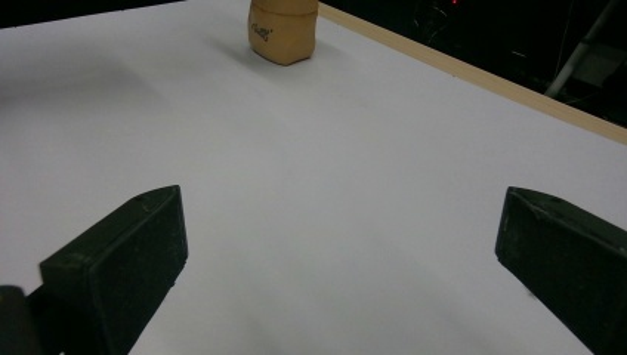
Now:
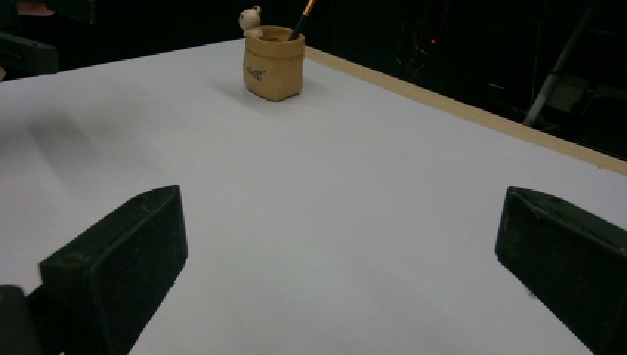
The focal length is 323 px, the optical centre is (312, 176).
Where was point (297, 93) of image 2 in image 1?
[309, 57]
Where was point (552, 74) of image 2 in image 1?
[583, 43]
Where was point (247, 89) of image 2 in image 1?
[252, 50]
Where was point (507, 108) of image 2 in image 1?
[528, 79]
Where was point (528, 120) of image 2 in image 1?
[550, 93]
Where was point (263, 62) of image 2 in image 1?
[271, 19]
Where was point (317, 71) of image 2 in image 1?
[330, 31]
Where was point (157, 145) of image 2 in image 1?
[148, 114]
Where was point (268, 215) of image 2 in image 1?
[272, 203]
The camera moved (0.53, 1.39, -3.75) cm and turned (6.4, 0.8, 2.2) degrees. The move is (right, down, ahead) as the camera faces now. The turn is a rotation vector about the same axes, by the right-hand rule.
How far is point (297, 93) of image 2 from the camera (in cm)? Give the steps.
Match in image 1: (309, 57)
Lens distortion: small
With the camera's turn undone = (309, 57) rotated by (-6.4, -0.8, -2.2) degrees = (301, 97)
Parallax in x = 301 - 297 = 4 px, too small to triangulate
Depth by eye ≈ 44.6 cm
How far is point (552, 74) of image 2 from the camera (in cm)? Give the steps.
Match in image 1: (583, 43)
Lens distortion: small
With the camera's turn undone = (583, 43) rotated by (-6.4, -0.8, -2.2) degrees = (561, 75)
Parallax in x = 561 - 552 = 9 px, too small to triangulate
Depth by eye ≈ 134.3 cm
